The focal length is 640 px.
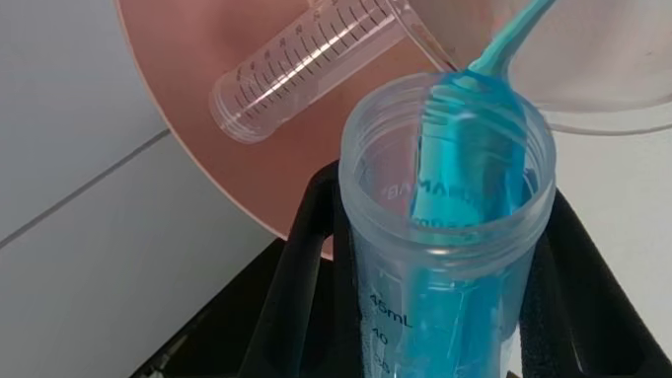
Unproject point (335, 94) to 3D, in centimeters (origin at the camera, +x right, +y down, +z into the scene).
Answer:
(0.0, -4.2, 28.4)

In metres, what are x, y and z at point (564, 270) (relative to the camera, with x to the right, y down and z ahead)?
(0.035, 0.013, 0.096)

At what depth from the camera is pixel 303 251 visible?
10.4 centimetres

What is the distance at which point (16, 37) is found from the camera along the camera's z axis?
0.300 meters

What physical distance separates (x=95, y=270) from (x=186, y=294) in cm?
19.0

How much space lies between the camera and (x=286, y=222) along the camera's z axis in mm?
269

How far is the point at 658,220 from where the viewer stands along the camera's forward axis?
24.1 cm

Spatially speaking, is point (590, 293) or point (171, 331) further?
point (171, 331)

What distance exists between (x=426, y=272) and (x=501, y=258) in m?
0.012

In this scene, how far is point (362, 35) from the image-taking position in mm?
222

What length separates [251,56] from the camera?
253mm

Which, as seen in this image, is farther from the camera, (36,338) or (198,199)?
(198,199)

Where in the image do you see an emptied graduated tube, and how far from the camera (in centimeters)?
[308, 54], 23.3 centimeters

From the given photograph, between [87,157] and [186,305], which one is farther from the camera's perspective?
[186,305]

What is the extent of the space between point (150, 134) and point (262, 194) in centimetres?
18.7

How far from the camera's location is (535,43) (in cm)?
23.2

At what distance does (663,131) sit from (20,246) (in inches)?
13.94

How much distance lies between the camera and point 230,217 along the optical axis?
642mm
